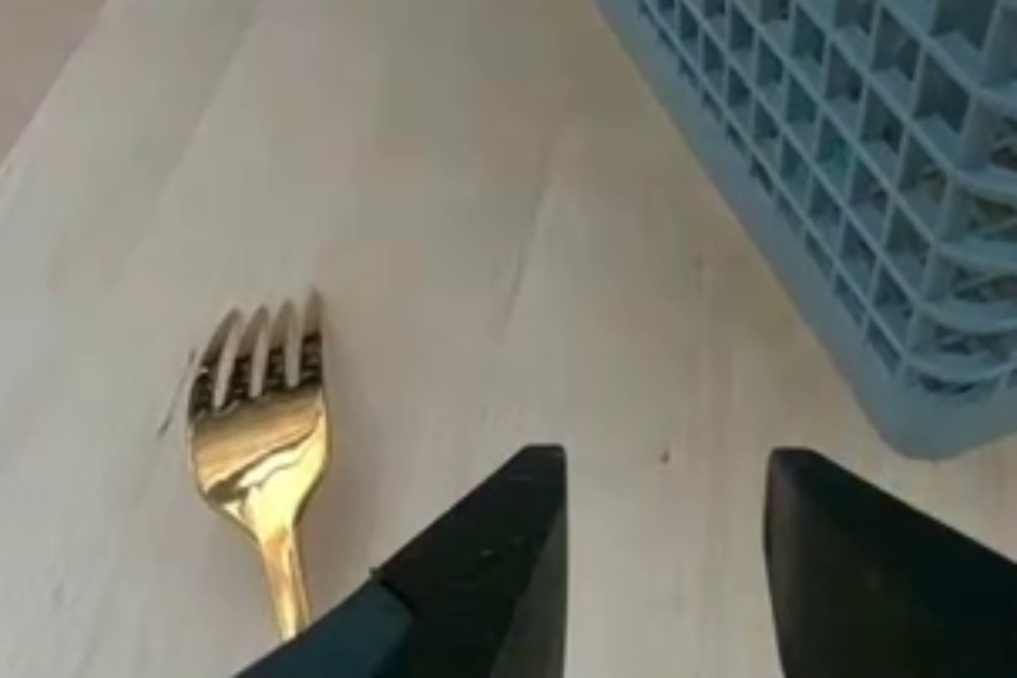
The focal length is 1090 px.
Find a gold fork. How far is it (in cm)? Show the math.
Location: (256, 421)
Edges: (196, 468), (323, 468)
Span in pixels = 323 − 196 = 127 px
Actual span ≈ 2.4 cm
Distance from the camera = focal length × actual span / span in pixels = 1090 × 2.4 / 127 = 20.6 cm
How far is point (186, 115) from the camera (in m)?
0.283
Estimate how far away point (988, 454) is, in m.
0.206
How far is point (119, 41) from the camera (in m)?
0.303
